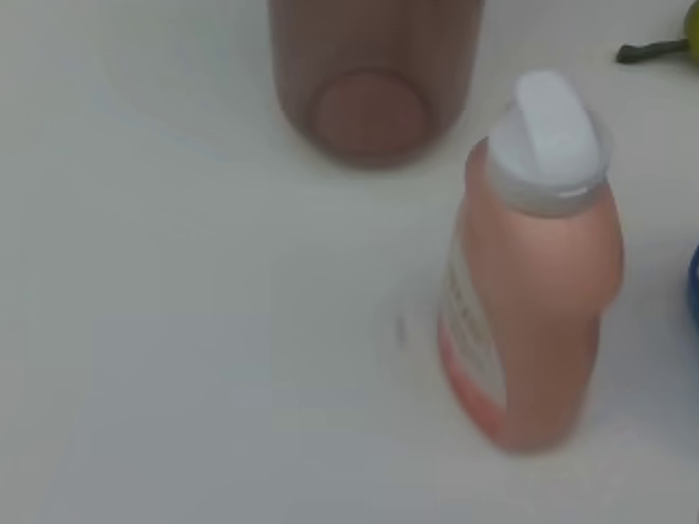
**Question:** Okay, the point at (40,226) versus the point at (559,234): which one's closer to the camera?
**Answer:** The point at (559,234).

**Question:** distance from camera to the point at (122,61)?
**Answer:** 37.7 centimetres.

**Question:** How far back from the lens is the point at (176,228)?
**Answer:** 34.7 centimetres.

